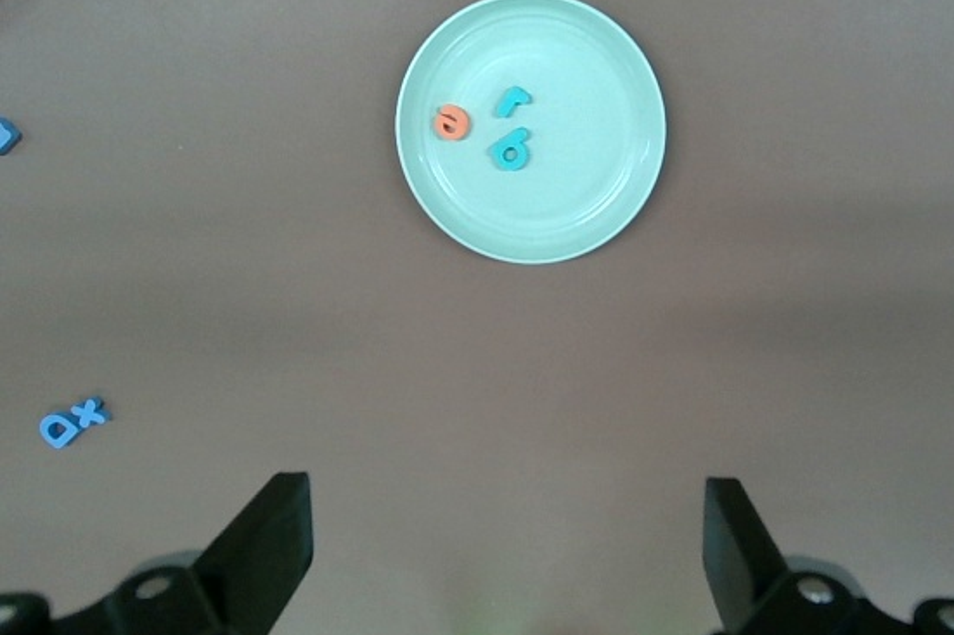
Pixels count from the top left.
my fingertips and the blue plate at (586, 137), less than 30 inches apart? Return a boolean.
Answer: True
